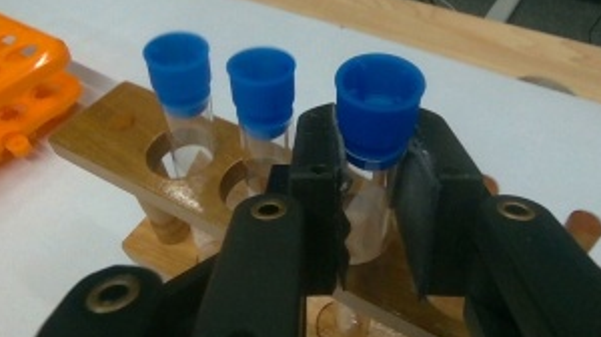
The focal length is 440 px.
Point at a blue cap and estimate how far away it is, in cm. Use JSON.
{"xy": [379, 79], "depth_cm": 7.4}
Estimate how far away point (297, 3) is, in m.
0.41
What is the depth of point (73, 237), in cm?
21.5
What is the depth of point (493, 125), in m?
0.26
